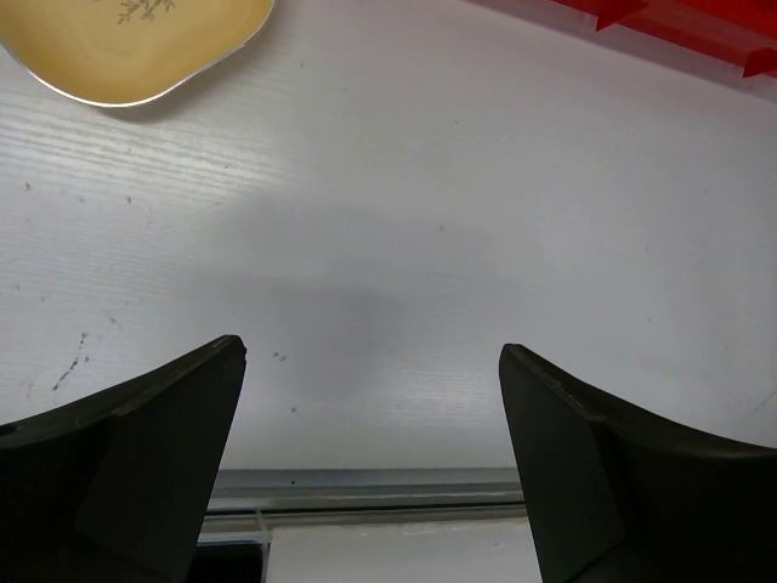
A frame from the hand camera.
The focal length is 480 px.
Give the horizontal offset in the image from the fingertips to the yellow dish seen at (135,41). Give it in centimetres.
Answer: left by 13.8
Side offset from my fingertips to the red bin seen at (681,21)? Give it in centimetres.
Answer: right by 20.2
What forward advance puts the fingertips level with the yellow dish seen at (135,41)? Give it in centimetres. Digits only.
Answer: 19.5
Along the tool's pointing axis, how far past the tip is the red bin seen at (681,21)? Give it in centimetres. Digits only.
Answer: 26.6
